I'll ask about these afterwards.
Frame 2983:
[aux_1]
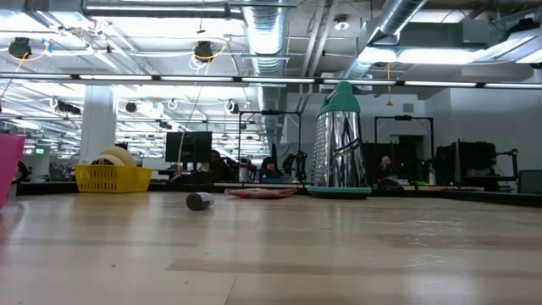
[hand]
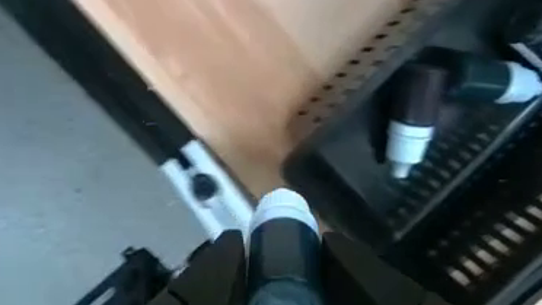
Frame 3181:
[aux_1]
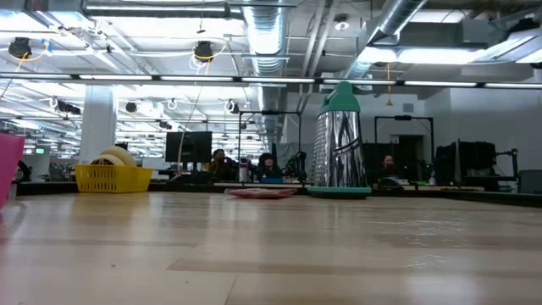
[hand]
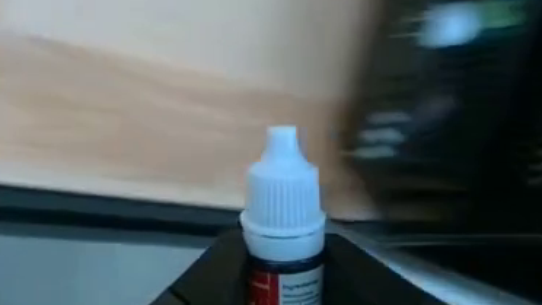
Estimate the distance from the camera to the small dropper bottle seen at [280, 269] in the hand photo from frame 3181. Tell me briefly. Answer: Roughly 9.0 cm.
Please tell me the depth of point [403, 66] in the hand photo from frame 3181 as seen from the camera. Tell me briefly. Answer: Somewhere near 19.1 cm.
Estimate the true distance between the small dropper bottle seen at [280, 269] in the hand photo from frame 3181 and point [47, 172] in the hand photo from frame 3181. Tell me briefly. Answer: Just about 11.7 cm.
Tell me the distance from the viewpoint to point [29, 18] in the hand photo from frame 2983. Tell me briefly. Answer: 16.3 cm.
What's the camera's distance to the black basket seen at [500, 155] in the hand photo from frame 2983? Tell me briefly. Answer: 22.7 cm or so.
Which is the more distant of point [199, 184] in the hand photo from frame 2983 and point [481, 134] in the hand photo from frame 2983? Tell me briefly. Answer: Point [481, 134] in the hand photo from frame 2983, I'd say.
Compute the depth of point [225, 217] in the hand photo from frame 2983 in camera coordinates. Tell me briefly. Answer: About 18.7 cm.
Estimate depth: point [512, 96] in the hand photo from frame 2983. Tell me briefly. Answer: I'd estimate 21.3 cm.
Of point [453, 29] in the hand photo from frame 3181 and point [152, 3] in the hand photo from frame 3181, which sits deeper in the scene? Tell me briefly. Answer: Looks like point [453, 29] in the hand photo from frame 3181.
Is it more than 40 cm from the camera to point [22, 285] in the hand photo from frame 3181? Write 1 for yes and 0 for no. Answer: 0
